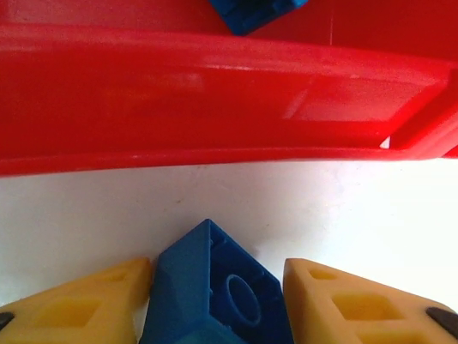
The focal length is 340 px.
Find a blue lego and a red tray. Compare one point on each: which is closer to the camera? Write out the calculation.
Blue lego: at (216, 304), depth: about 7.5 cm
Red tray: at (87, 58), depth: about 4.2 cm
Depths: 4.2 < 7.5
Closer to the camera: red tray
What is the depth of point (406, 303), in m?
0.065
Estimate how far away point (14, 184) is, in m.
0.081
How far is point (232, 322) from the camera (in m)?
0.075
